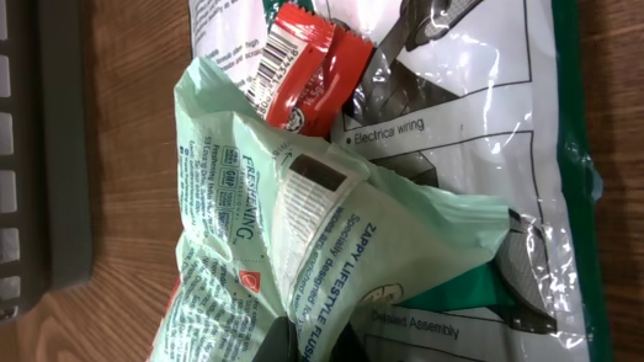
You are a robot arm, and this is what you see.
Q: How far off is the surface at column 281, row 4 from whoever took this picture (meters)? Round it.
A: Roughly 0.12 m.
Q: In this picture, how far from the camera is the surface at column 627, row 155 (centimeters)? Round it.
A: Close to 8 cm.
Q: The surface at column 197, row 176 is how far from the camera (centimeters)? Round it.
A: I'd say 11 cm.
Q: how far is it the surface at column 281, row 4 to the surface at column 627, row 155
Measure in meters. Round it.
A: Approximately 0.09 m.
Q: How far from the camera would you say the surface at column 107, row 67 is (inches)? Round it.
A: I'd say 10 in.
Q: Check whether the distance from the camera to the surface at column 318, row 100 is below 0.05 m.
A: no
